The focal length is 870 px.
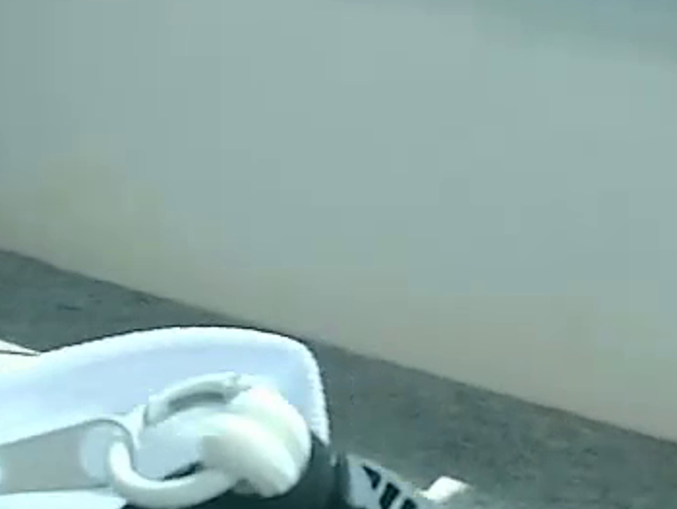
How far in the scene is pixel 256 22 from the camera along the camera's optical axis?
1.606 ft

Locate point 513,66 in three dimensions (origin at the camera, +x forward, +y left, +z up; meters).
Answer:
(0.455, -0.090, 0.096)

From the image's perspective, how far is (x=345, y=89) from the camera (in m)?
0.487

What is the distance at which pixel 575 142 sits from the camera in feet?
1.505

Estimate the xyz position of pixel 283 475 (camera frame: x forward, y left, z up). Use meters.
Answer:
(0.115, 0.007, -0.029)

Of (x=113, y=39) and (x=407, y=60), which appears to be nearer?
(x=407, y=60)

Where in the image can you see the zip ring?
(188, 436)

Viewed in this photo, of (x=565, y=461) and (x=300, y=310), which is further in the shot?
(x=300, y=310)

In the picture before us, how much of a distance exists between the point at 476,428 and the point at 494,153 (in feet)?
0.498

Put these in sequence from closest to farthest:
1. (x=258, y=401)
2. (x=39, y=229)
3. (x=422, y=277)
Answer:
(x=258, y=401), (x=422, y=277), (x=39, y=229)

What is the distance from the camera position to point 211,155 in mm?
527

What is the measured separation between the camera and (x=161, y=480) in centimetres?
11.8

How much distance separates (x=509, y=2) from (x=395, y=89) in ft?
0.242

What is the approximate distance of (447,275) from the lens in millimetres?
506

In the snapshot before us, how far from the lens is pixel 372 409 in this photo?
48.5 cm

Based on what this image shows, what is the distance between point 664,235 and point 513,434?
134 mm

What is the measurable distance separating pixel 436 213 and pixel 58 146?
24.4 cm

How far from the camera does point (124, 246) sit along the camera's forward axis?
22.37 inches
